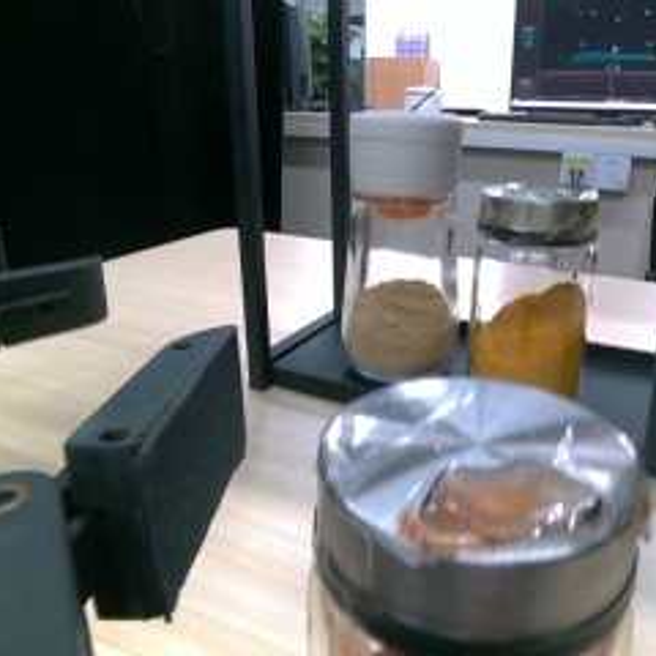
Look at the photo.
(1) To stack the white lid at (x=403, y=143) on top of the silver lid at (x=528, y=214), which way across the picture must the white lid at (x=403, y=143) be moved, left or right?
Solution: Right.
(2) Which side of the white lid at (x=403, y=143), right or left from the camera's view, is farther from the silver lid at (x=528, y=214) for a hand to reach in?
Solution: Left.
